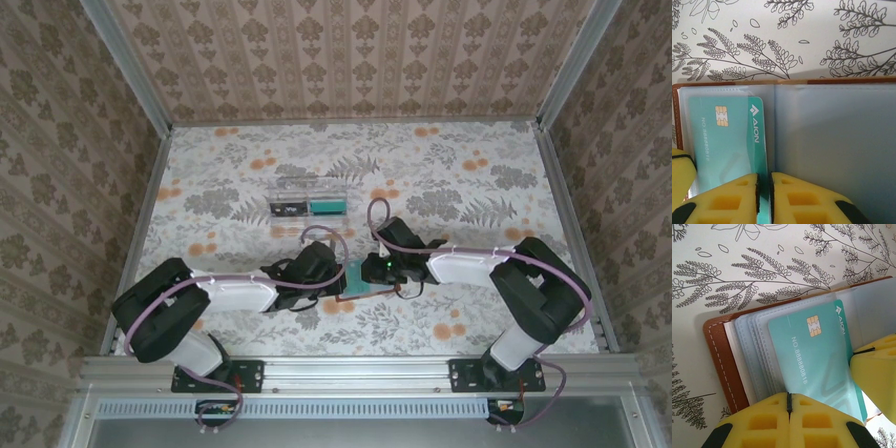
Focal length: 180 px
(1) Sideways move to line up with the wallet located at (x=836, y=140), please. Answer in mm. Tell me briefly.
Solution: Best guess: 27 mm right.
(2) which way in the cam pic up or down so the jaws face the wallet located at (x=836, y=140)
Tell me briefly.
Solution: Up from the camera's view.
